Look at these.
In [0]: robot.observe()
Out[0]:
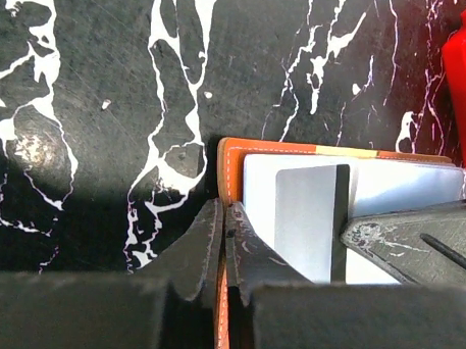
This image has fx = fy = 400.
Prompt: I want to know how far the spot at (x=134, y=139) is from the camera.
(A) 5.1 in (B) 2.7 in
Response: A

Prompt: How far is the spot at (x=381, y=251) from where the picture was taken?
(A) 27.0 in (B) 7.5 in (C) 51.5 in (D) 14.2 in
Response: B

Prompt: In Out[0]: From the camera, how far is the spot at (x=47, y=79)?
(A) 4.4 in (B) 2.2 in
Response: A

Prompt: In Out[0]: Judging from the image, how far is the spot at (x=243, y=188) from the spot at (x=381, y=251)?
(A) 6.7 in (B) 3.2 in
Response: B

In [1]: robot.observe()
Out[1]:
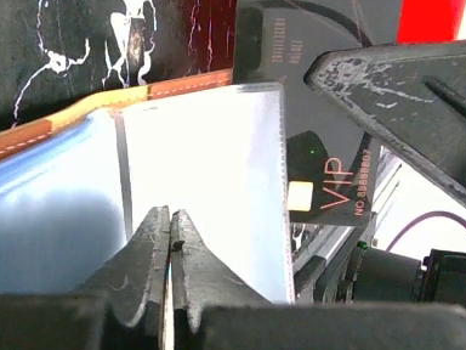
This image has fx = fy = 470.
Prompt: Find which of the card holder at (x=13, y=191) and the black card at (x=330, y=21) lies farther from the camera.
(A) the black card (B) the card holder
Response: A

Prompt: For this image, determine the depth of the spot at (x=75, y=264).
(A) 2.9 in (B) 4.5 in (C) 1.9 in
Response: B

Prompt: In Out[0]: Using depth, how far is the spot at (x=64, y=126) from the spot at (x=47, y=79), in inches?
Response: 0.5 in

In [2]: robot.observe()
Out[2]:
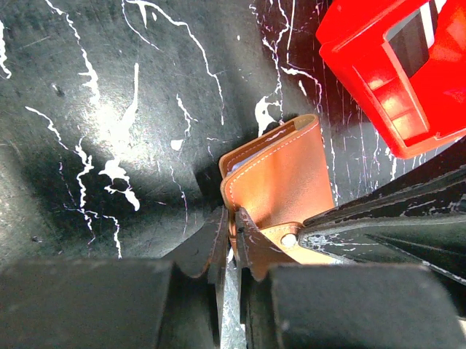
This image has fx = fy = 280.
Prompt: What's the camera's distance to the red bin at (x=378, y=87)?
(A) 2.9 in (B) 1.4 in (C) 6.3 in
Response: C

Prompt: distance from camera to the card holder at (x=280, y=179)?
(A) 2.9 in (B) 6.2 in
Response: B

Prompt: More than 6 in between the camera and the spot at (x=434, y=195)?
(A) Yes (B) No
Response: B

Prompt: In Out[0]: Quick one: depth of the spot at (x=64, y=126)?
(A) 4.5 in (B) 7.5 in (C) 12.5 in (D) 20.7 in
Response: A

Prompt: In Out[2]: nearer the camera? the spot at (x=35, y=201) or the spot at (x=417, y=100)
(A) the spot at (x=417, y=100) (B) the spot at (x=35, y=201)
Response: B

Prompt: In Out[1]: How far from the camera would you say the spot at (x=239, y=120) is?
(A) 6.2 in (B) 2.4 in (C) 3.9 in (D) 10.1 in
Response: A

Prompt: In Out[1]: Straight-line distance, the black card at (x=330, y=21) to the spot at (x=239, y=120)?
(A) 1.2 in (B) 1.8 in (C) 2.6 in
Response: B

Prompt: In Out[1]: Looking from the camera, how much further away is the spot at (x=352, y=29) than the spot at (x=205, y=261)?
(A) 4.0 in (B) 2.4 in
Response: B

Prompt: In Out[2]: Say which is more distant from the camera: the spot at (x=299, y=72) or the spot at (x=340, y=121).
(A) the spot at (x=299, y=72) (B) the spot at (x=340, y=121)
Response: B

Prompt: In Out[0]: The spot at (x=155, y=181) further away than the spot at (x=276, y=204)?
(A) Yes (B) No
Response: B

